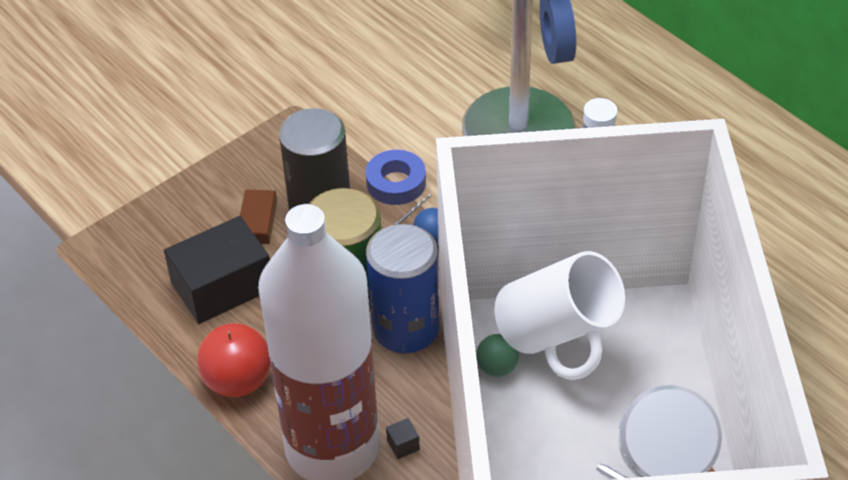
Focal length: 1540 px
[request] What depth does the camera see the box at pixel (217, 268) at, in centimetres? No need to be exact. Spell it out.
[reply] One hundred fifty centimetres
[request] What depth does the camera see the can at pixel (403, 288) at, in centimetres? No need to be exact. Spell it out.
[reply] One hundred forty-two centimetres
[request] What depth does the camera see the bottle at pixel (320, 351) at, in centimetres? No need to be exact. Spell it out.
[reply] One hundred twenty-five centimetres
[request] What depth does the camera see the cube at pixel (402, 438) at, in centimetres? No need to be exact. Spell it out.
[reply] One hundred forty centimetres
